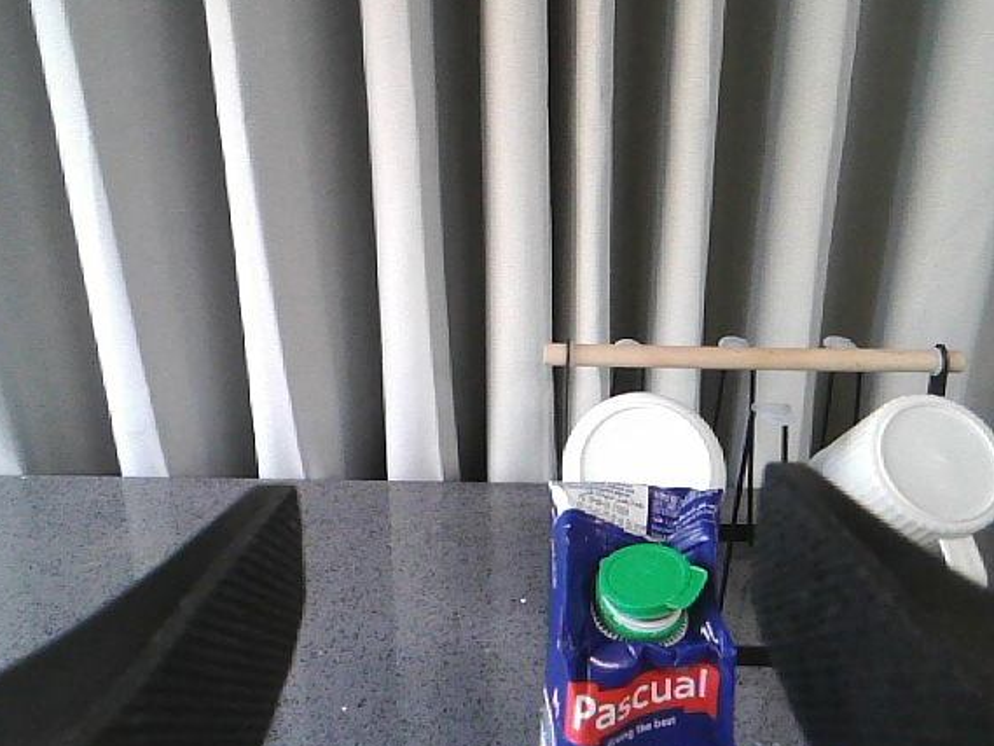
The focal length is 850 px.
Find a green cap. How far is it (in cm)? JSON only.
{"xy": [647, 582], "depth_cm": 27.8}
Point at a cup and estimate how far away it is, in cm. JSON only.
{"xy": [923, 463], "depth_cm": 44.8}
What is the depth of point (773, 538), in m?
0.105
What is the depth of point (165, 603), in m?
0.079
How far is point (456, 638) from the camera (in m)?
0.536
